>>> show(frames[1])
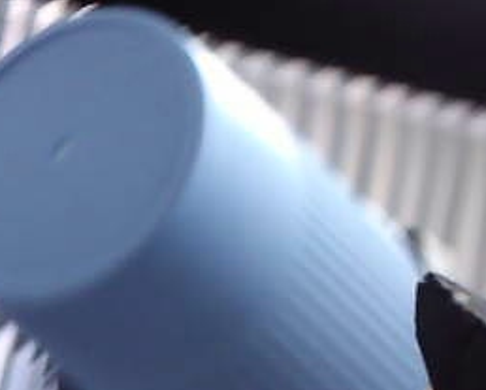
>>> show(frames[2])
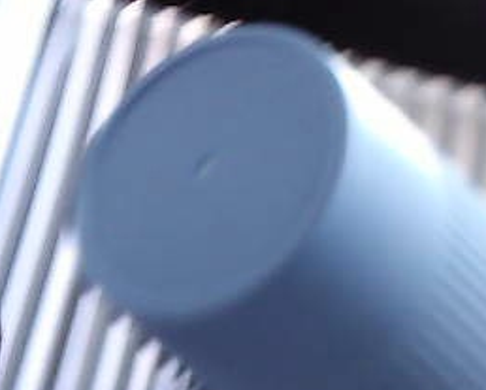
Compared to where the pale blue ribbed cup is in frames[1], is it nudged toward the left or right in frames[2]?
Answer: Right
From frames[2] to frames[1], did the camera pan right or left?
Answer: Right
